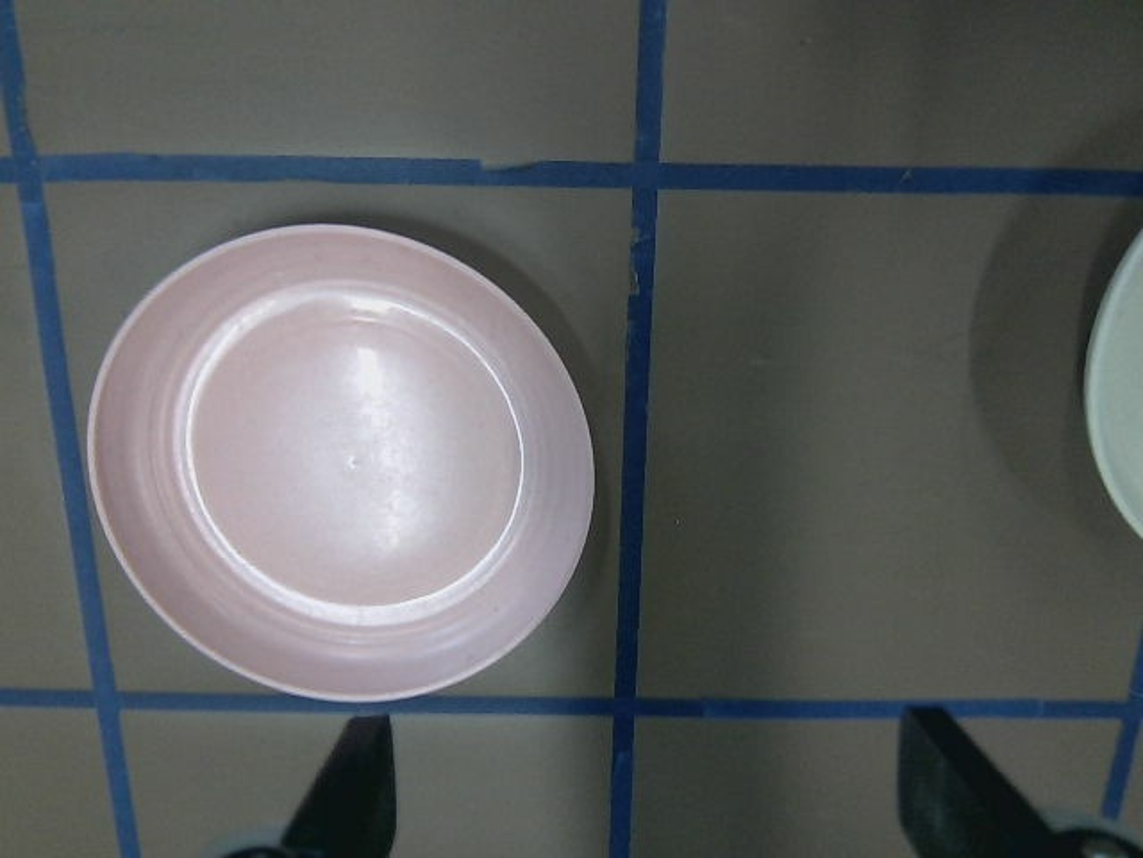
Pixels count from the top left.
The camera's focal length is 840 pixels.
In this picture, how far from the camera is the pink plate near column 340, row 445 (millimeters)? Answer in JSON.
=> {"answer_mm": 359}
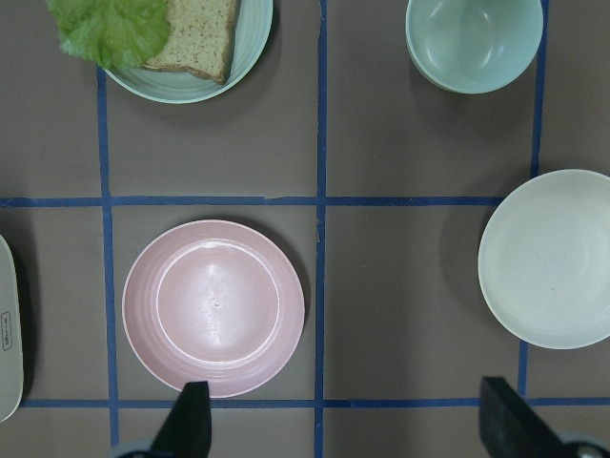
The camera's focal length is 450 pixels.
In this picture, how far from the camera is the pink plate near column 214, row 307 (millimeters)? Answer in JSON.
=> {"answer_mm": 522}
